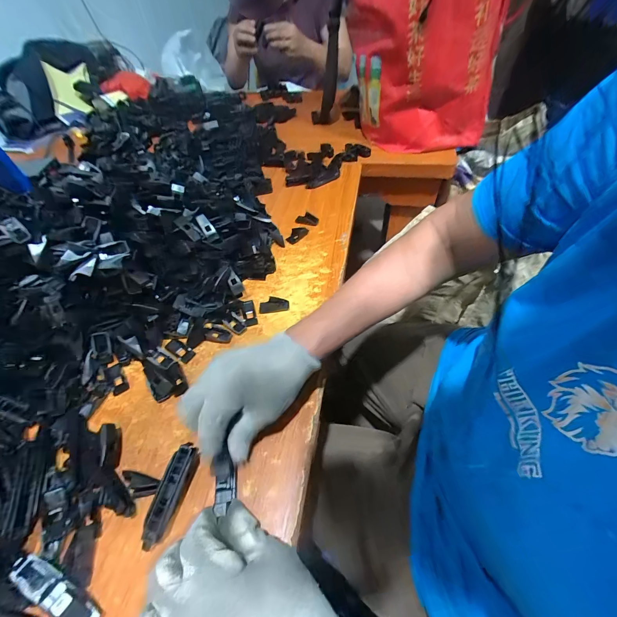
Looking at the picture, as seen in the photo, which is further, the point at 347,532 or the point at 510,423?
the point at 347,532

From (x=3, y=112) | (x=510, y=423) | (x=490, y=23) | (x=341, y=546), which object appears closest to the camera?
(x=510, y=423)

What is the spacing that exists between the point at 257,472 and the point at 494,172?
14.40 inches

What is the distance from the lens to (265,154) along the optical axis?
2.268 ft

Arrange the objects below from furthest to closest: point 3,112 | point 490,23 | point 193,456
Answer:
point 3,112 → point 490,23 → point 193,456

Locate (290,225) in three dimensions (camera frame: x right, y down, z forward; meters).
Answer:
(-0.031, -0.146, 0.524)

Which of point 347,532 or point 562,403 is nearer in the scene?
point 562,403

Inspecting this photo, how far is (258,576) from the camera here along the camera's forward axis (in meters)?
0.198

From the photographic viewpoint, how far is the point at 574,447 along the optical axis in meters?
0.197

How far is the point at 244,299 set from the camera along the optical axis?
1.392 ft

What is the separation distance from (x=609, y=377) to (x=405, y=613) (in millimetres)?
304

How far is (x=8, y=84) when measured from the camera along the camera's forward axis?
2.500 feet

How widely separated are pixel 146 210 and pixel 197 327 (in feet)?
0.621

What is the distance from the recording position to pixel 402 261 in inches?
12.77

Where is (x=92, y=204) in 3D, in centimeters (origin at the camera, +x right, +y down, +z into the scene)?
(-26.6, -12.9, 36.5)

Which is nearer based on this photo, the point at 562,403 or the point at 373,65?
the point at 562,403

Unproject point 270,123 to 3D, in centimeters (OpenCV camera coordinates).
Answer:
(-10.9, -53.1, 84.9)

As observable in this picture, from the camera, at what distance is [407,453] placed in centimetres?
36.3

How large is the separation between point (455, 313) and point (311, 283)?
0.961ft

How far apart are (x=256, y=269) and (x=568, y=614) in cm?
42.2

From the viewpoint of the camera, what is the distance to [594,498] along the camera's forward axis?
177 mm

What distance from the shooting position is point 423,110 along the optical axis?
2.055ft
